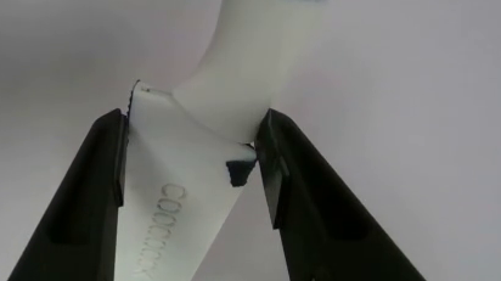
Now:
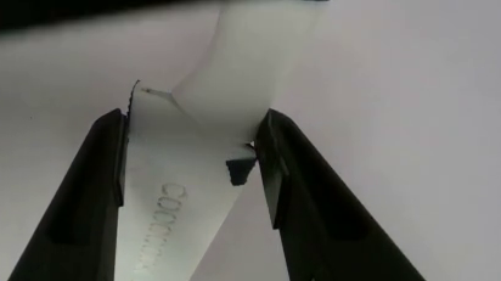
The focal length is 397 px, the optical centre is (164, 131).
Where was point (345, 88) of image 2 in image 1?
[322, 67]
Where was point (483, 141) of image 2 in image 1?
[463, 117]
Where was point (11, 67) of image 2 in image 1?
out of view
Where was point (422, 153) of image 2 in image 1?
[401, 131]
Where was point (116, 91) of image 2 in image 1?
[86, 78]
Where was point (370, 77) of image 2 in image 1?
[347, 55]
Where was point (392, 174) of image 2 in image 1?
[371, 153]
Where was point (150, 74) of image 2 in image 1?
[121, 59]
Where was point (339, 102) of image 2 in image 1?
[316, 82]
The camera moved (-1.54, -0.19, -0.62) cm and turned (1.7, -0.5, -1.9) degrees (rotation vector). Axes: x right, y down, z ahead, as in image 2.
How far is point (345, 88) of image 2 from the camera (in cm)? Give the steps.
Match in image 1: (322, 67)
Lens distortion: small
Without the rotation = (322, 67) rotated by (-1.7, 0.5, 1.9) degrees = (327, 84)
Disparity in x = 327 − 345 = -18 px
Pixels from centre = 327 − 164 = 163 px
Depth = (focal length × move right − pixels from centre × move ahead) ÷ disparity = (397 × (-1.54) − 163 × (-0.62)) ÷ (-18) = (-611.38 − (-101.06)) ÷ (-18) = -510.32 ÷ (-18) = 28.4 cm
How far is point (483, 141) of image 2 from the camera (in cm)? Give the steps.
Match in image 1: (463, 117)
Lens distortion: too large to triangulate
Depth by eye ≈ 27.7 cm
